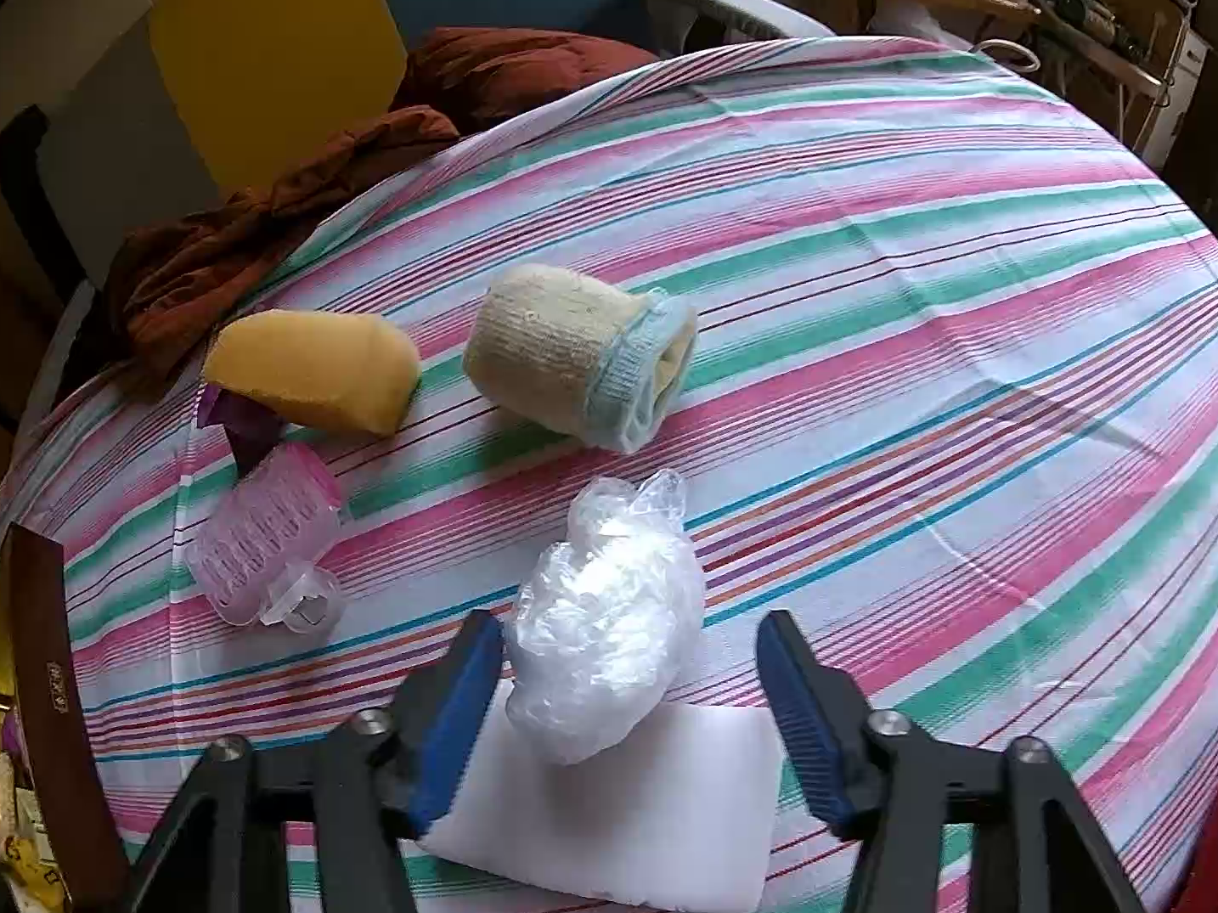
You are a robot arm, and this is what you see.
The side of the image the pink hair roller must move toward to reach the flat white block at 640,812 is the right.
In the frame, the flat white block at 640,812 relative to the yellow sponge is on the right.
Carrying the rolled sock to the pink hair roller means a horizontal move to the left in the frame.
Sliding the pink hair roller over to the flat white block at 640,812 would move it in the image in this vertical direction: down.
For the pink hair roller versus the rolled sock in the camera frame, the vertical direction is down.
